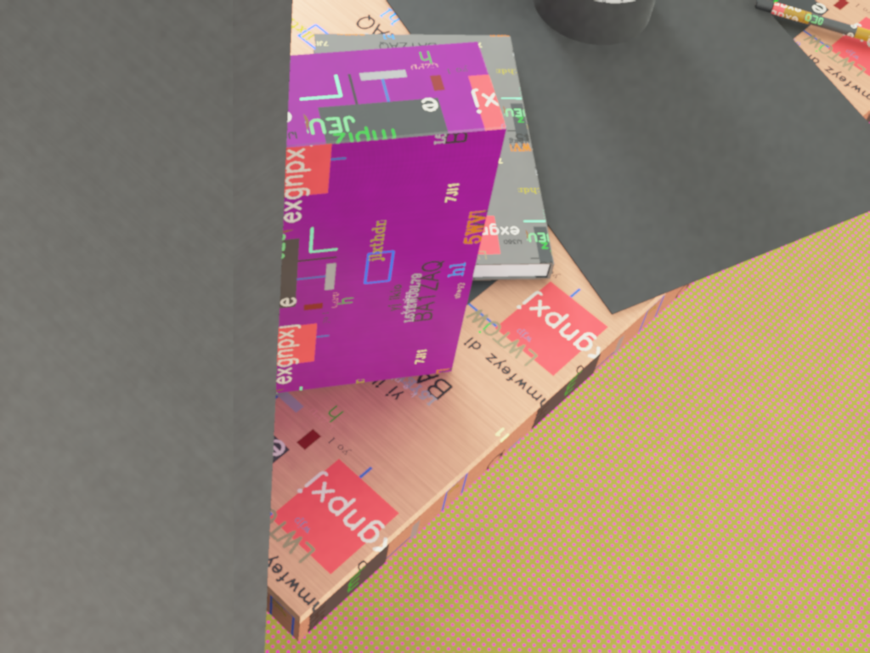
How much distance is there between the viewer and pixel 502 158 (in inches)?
36.22

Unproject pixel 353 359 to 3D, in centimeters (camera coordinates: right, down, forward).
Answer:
(-4.7, 1.9, 80.6)

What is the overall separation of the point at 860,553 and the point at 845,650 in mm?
143

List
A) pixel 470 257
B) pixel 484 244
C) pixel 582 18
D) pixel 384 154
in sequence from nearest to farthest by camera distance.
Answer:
pixel 384 154 → pixel 470 257 → pixel 484 244 → pixel 582 18

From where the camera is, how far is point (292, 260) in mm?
718

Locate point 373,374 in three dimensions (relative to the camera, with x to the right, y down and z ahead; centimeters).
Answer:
(-3.6, 2.8, 82.4)

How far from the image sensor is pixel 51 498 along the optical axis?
728 mm

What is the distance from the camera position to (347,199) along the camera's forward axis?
27.06 inches

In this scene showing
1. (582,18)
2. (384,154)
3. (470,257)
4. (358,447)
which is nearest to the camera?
(384,154)

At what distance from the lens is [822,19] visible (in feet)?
3.44

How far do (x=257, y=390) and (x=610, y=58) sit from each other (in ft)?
1.96

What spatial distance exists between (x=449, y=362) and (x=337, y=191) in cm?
18.2

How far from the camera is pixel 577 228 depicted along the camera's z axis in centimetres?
91.4

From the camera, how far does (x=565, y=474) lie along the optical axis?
6.141ft

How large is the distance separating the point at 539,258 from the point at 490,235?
34mm

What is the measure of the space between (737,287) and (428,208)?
1453 millimetres

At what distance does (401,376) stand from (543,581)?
1.00 m

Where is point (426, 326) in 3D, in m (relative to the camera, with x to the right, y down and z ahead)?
(-0.005, 0.000, 0.795)

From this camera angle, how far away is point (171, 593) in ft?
2.20

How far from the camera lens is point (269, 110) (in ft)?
1.23

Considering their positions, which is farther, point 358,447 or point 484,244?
point 484,244

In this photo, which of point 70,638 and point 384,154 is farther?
point 70,638

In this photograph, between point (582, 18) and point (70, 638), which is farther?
point (582, 18)
